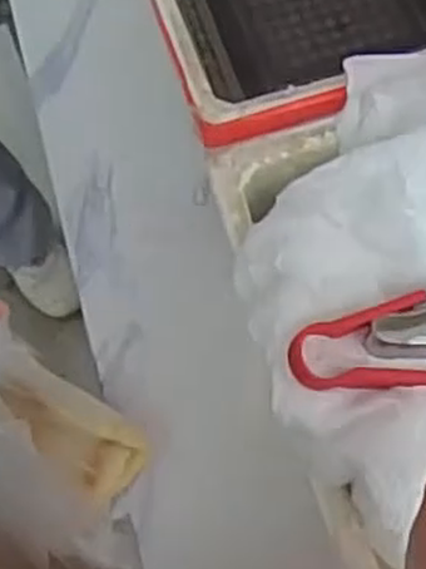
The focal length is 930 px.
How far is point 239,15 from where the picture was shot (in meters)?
0.902

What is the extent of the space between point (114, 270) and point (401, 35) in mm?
354

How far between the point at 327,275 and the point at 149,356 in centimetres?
22.9

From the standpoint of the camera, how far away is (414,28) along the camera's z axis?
0.887 m

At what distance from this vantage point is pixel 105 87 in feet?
3.102

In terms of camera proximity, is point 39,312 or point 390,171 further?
point 39,312

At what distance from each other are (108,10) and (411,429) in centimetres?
61.7

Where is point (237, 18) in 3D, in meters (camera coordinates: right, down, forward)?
(0.024, -0.259, 0.902)

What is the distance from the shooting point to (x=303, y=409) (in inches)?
23.01

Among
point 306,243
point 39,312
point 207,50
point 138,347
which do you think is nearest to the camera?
point 306,243

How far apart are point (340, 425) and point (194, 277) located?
28.1 cm

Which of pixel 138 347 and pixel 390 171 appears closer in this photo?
pixel 390 171

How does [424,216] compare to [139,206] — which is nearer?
[424,216]

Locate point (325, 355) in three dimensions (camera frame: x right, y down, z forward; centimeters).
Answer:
(7.3, 4.6, 60.1)

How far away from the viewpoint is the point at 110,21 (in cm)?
98.1

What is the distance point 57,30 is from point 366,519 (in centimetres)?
64.8

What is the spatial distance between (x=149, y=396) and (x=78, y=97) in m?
0.331

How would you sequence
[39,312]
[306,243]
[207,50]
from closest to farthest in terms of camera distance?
[306,243] → [207,50] → [39,312]

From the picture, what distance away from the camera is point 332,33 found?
2.929 feet

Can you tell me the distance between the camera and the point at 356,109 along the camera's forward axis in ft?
2.404

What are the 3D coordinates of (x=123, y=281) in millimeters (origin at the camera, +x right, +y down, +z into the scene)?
(-80, -3, 845)

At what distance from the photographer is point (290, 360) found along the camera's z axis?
0.588 metres

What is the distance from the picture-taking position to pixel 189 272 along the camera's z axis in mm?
829
